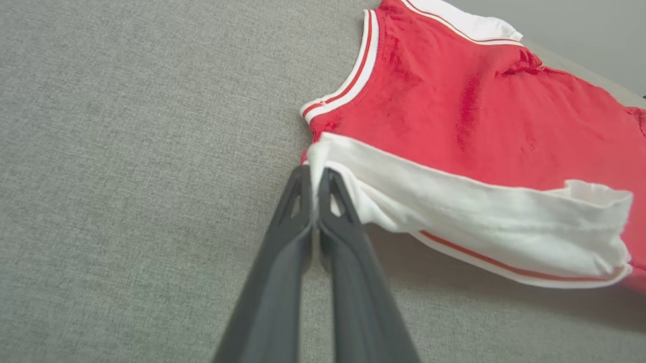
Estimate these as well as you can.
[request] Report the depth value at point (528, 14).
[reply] 65 centimeters
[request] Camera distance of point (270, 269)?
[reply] 7 centimeters
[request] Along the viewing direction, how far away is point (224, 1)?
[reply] 25 centimeters
